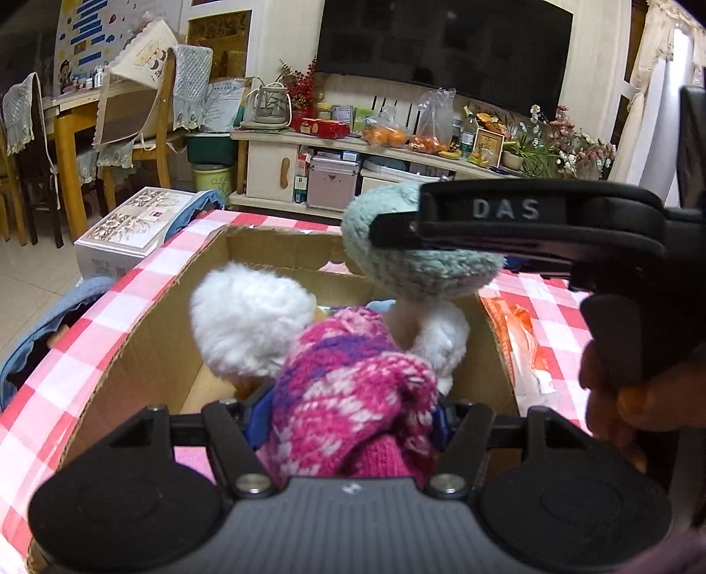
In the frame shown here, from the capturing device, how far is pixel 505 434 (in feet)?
0.29

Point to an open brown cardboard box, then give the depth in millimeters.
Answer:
[146, 336], 164 millimeters

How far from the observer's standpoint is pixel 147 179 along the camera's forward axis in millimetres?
1530

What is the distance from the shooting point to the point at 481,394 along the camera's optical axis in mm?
181

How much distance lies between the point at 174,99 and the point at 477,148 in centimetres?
131.3

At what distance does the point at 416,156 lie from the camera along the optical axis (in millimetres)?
1198

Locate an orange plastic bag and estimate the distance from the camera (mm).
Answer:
(525, 336), 242 mm

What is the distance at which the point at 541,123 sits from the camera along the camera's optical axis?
1182 millimetres

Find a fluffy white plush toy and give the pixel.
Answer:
(243, 322)

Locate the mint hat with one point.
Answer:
[397, 261]

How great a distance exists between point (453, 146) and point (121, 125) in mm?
1485

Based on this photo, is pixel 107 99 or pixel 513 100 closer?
pixel 107 99

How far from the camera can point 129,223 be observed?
0.46m

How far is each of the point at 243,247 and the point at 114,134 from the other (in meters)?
1.43

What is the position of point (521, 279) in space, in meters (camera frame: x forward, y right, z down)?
(0.469, 0.268, -0.047)

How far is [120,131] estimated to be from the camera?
3.429ft

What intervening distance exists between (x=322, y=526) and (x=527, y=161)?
162.5cm

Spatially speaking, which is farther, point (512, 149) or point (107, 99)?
point (512, 149)

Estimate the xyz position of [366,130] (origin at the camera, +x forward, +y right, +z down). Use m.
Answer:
(1.194, 0.061, -0.725)

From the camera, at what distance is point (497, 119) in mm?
1265

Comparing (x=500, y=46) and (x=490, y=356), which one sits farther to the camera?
(x=500, y=46)
